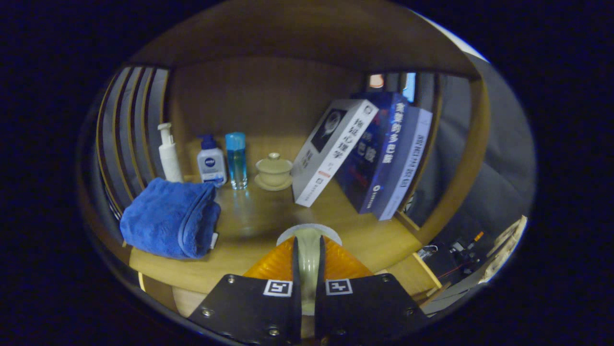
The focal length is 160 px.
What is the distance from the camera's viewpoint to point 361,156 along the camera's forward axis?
29.9 cm

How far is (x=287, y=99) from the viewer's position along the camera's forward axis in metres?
0.33

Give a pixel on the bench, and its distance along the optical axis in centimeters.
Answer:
(259, 216), 27.1 centimeters

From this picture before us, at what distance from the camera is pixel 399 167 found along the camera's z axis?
237 mm

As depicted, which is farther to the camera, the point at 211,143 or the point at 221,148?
the point at 221,148

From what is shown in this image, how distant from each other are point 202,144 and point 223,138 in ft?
0.24

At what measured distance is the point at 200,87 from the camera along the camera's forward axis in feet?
0.78

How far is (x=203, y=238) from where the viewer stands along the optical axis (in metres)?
0.17

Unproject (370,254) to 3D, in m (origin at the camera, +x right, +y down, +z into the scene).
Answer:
(0.097, 0.139, 0.214)

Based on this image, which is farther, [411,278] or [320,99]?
[320,99]

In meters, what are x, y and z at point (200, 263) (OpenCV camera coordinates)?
(-0.159, 0.140, 0.153)

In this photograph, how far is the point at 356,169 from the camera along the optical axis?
32.1 centimetres

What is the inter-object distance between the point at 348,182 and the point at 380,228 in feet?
0.46

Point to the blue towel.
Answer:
[169,217]

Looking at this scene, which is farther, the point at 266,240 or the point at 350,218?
the point at 350,218

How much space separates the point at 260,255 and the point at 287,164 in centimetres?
22.5

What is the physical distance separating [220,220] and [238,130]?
24.3cm

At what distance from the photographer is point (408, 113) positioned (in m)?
0.20

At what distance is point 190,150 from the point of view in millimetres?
317
